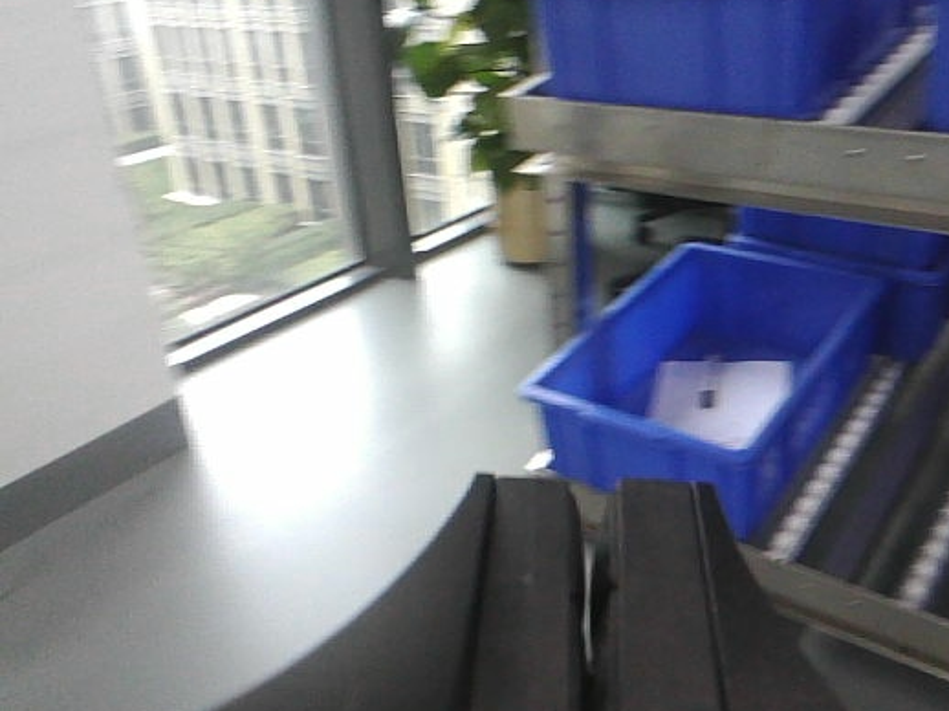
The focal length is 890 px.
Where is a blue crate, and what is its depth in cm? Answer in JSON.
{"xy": [763, 30], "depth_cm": 91.6}
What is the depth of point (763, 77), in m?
0.941
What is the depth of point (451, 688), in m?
0.073
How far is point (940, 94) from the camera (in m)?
0.868
